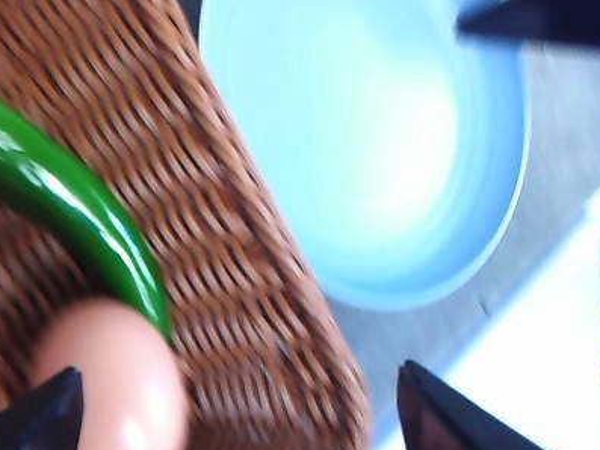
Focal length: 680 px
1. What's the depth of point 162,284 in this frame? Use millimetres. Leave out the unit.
230
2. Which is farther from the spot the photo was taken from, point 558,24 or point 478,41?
point 478,41
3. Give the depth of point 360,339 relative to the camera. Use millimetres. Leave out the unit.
330
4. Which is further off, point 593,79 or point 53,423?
point 593,79
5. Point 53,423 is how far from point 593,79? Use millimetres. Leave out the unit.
545
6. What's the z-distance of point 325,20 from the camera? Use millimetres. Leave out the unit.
361
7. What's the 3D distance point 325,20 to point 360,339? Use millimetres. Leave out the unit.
166
